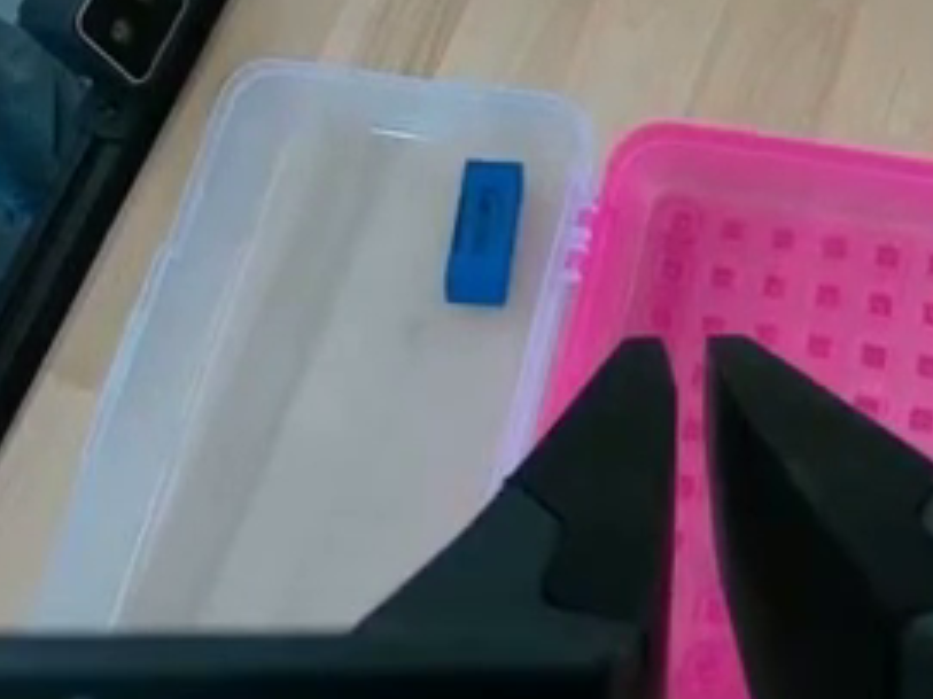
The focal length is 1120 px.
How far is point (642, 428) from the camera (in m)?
0.082
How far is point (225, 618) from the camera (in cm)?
34.9
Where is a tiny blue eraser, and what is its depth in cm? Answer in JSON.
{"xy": [490, 208], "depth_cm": 37.9}
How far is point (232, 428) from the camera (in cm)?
37.1
